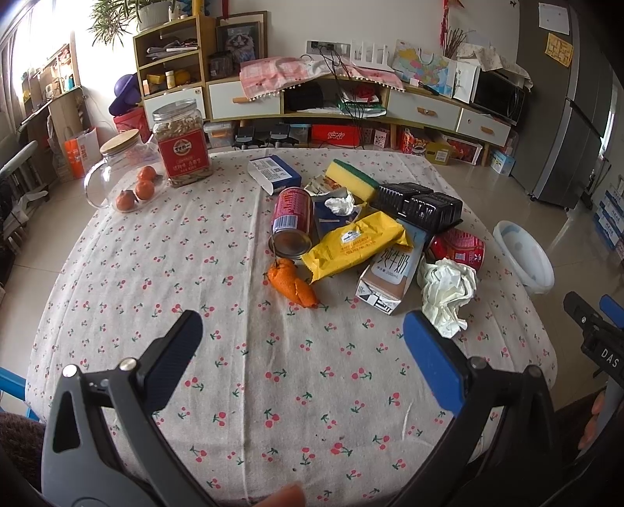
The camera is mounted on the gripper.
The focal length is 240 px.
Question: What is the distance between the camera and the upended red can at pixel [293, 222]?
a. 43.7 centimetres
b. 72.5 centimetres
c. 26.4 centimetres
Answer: c

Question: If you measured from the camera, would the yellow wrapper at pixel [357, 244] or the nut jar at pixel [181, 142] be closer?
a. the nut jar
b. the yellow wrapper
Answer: b

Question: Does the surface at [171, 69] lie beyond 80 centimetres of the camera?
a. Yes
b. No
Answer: a

